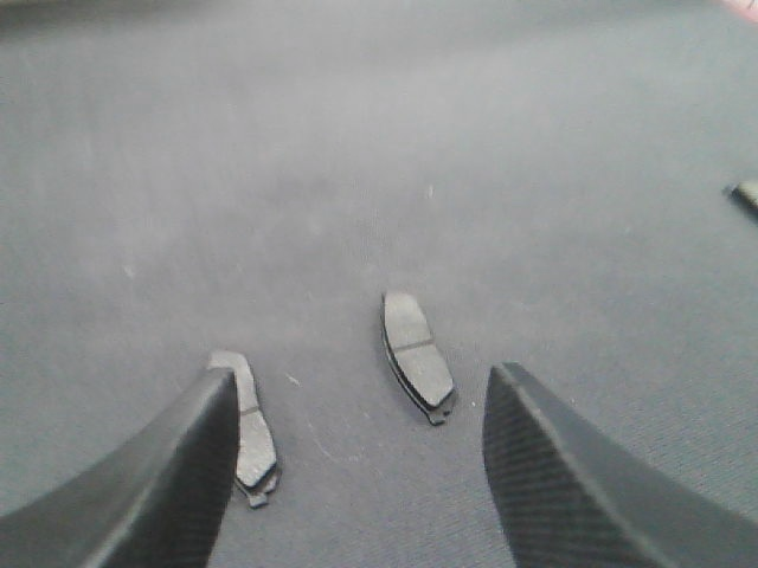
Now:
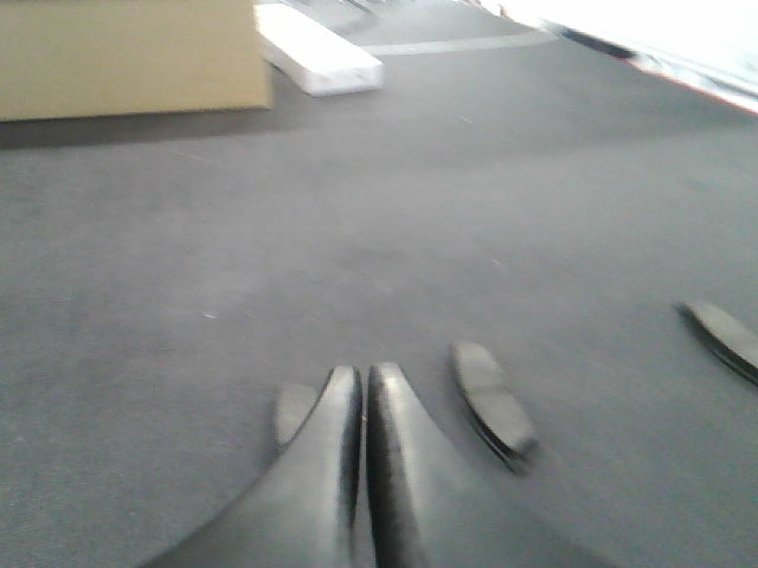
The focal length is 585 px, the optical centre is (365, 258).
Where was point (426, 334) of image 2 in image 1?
[356, 280]
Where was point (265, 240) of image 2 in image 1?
[185, 172]
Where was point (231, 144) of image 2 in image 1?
[138, 41]
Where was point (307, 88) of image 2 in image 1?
out of view
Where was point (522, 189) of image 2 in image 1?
[458, 93]
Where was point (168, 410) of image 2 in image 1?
[96, 386]
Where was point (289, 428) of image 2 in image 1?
hidden
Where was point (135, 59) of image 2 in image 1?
out of view
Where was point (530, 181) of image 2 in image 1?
[466, 82]
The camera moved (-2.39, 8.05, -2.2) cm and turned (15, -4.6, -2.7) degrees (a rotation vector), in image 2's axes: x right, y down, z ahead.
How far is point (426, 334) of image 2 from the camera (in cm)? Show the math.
Same point in image 1: (356, 280)
Lens distortion: small
Without the rotation = (356, 280) rotated by (-15, 4.6, 2.7) degrees = (399, 439)
Parallax in y = 439 − 334 = 105 px
Pixels from centre = 439 − 258 = 181 px
Depth = (focal length × move down − pixels from centre × move ahead) ÷ parallax = (585 × 8.05 − 181 × (-2.2)) ÷ 105 = (4709.25 − (-398.2)) ÷ 105 = 5107.45 ÷ 105 = 48.6 cm
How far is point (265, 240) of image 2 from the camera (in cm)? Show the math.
Same point in image 1: (185, 172)
Lens distortion: small
Without the rotation = (185, 172) rotated by (-15, 4.6, 2.7) degrees = (237, 319)
Parallax in y = 319 − 240 = 79 px
Pixels from centre = 319 − 258 = 61 px
Depth = (focal length × move down − pixels from centre × move ahead) ÷ parallax = (585 × 8.05 − 61 × (-2.2)) ÷ 79 = (4709.25 − (-134.2)) ÷ 79 = 4843.45 ÷ 79 = 61.3 cm
